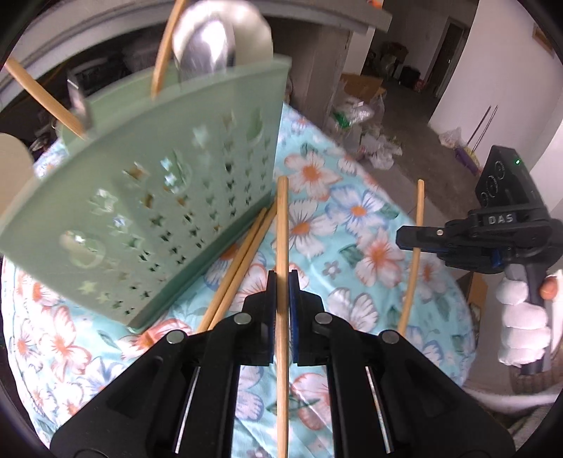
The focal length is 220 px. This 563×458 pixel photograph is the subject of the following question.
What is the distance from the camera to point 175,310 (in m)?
0.142

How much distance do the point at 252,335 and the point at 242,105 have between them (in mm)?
108

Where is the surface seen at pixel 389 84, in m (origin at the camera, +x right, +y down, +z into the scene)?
(1.835, -2.401, 2.810)

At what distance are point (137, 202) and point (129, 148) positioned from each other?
2.7cm

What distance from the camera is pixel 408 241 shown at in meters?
0.164

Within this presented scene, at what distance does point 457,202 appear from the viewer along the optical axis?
3.775ft

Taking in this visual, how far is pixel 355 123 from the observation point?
29.31 inches

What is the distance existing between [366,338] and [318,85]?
26.18 inches

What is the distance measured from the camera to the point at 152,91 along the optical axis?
9.8 centimetres

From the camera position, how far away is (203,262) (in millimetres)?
163

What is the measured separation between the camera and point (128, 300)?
0.105 meters

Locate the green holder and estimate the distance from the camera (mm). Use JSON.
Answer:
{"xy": [176, 169], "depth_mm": 92}

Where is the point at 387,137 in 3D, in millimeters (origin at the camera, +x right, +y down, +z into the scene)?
(785, -648, 1400)

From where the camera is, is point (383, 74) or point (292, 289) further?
point (383, 74)

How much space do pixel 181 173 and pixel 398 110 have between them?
2620 mm

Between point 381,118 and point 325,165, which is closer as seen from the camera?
point 325,165

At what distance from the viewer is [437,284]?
19.0 cm

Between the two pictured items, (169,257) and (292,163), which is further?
(292,163)
